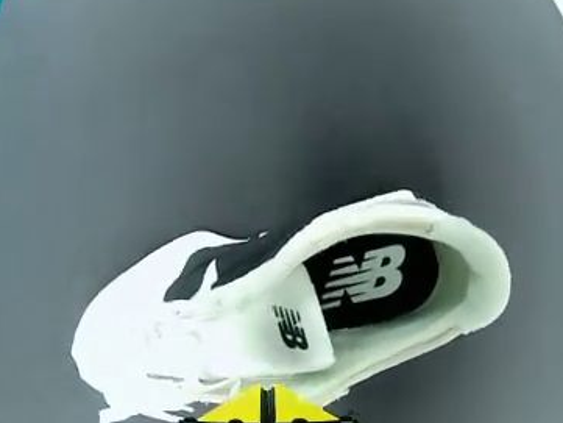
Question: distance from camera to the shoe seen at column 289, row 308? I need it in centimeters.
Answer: The distance from the camera to the shoe seen at column 289, row 308 is 14.8 centimeters.

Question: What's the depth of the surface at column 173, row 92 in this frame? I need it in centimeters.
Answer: Along the camera's viewing axis, the surface at column 173, row 92 is 24.9 centimeters out.

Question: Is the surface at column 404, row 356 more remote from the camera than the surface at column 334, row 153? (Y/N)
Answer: N

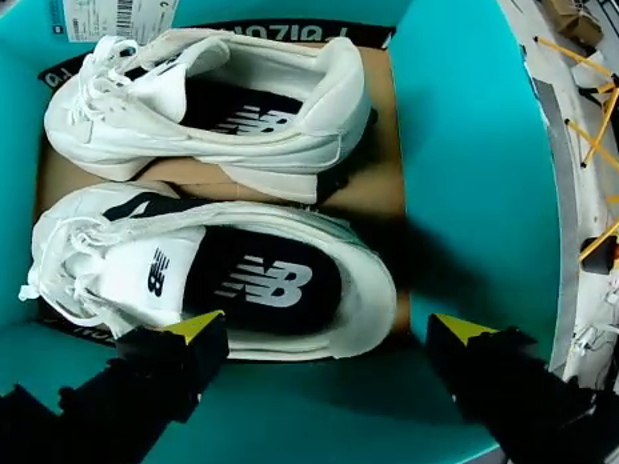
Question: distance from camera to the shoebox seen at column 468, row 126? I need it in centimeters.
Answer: The distance from the camera to the shoebox seen at column 468, row 126 is 12.6 centimeters.

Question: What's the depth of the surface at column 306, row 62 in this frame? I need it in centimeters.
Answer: Along the camera's viewing axis, the surface at column 306, row 62 is 13.8 centimeters out.

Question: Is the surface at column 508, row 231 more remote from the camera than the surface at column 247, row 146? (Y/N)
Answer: N

